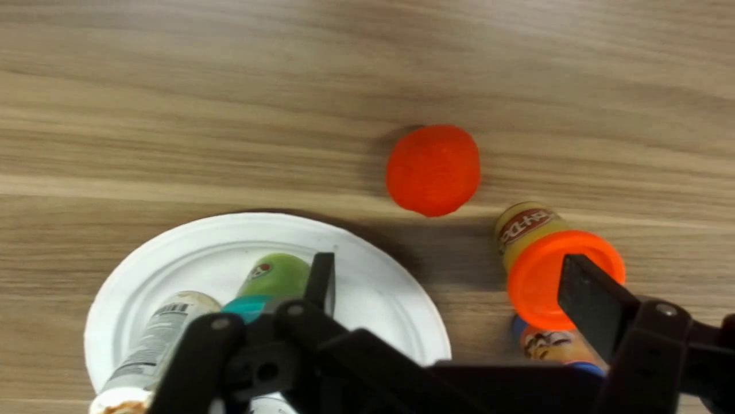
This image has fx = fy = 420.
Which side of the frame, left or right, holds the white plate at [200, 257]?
Left.
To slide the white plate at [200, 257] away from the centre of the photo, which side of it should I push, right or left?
Right.
